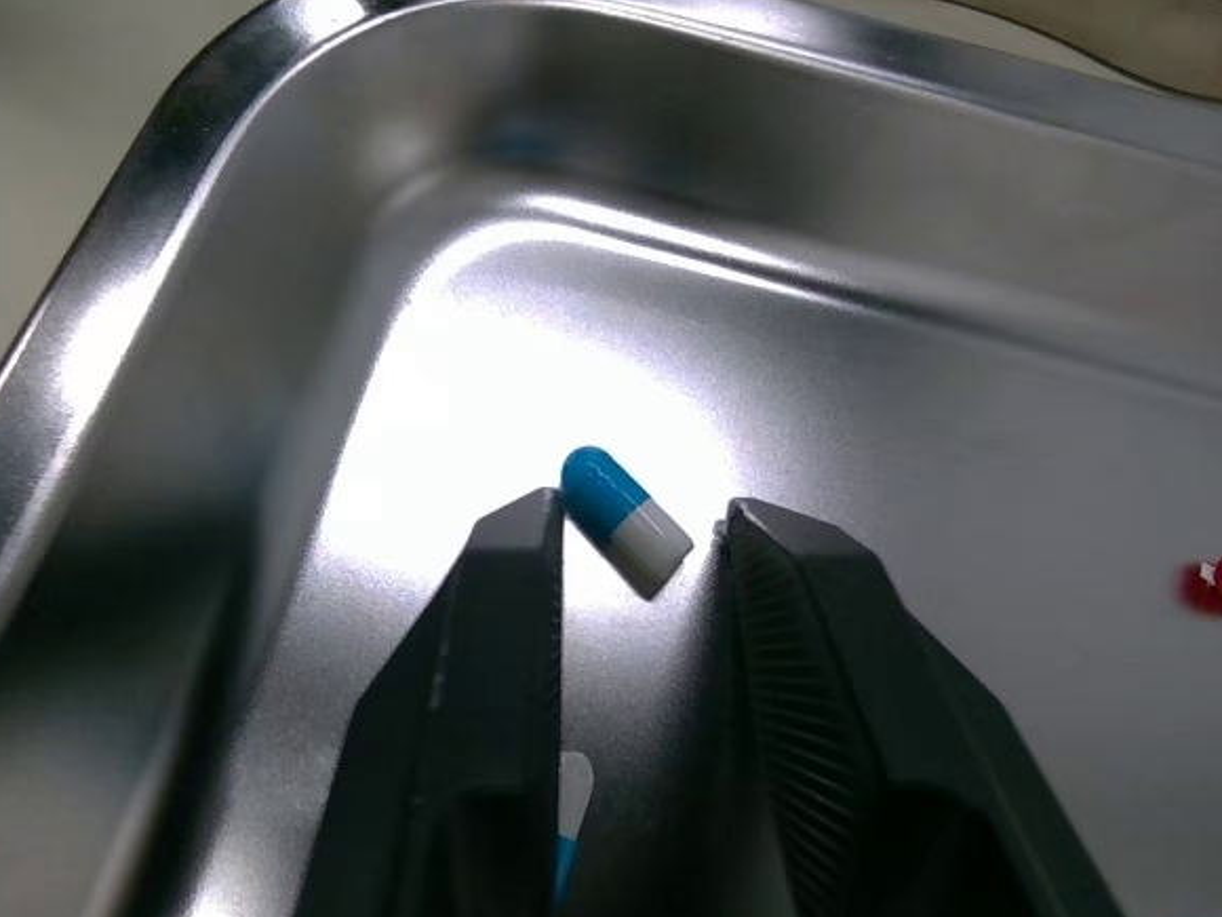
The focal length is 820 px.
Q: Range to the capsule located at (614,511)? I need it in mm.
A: The distance between the lens and the capsule located at (614,511) is 102 mm.
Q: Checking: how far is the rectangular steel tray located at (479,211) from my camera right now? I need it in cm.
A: Measured from the camera, the rectangular steel tray located at (479,211) is 11.5 cm away.
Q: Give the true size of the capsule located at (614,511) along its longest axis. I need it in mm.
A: A ruler laid along the capsule located at (614,511) would read about 19 mm.
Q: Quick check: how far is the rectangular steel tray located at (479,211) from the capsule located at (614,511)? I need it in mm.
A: A straight line from the rectangular steel tray located at (479,211) to the capsule located at (614,511) would be 47 mm long.
